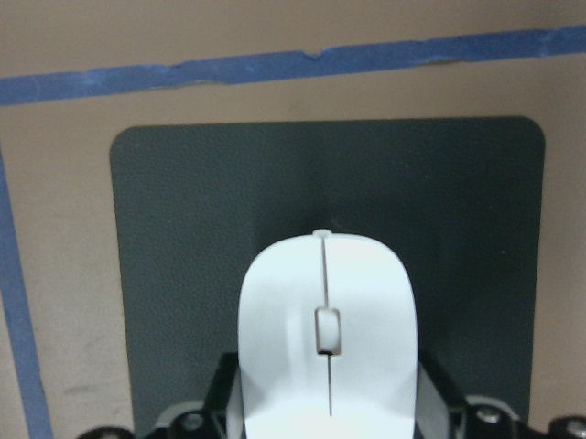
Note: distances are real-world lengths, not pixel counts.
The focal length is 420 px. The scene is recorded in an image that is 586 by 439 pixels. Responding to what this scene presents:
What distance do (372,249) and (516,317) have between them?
8.0 centimetres

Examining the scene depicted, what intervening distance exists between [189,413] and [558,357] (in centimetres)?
15.0

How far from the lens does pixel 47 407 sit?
17.5cm

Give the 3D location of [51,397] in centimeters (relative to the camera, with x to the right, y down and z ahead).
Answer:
(-10.2, 7.5, 17.4)

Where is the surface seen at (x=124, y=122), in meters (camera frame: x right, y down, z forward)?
(-0.066, -0.036, 0.160)

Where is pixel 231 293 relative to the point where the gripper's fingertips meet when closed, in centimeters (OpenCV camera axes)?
(-3.8, -2.9, 0.9)

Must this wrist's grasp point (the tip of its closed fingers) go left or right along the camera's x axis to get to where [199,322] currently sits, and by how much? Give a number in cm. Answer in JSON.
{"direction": "left", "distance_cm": 5.1}

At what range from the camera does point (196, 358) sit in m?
0.172

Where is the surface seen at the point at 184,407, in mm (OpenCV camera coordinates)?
(-32, 53, 118)

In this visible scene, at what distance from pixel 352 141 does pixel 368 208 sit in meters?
0.027

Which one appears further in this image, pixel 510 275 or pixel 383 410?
pixel 510 275

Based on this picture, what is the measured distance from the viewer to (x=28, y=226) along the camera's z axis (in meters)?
0.165

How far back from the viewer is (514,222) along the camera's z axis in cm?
16.7

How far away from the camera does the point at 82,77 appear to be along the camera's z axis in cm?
15.8

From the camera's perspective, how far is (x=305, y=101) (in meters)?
0.160

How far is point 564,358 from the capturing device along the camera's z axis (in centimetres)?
17.5

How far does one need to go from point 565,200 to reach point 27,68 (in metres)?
0.212

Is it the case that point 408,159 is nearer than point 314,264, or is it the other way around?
point 314,264

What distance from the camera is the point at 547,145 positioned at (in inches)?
6.43

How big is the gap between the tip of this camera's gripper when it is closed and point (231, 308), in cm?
4.5

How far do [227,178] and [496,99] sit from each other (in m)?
0.107

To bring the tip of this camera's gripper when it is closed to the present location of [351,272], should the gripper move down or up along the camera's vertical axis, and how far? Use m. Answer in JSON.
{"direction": "up", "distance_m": 0.042}

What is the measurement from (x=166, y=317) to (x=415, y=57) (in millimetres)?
140

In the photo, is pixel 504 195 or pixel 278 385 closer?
pixel 278 385

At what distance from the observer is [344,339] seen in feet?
0.454
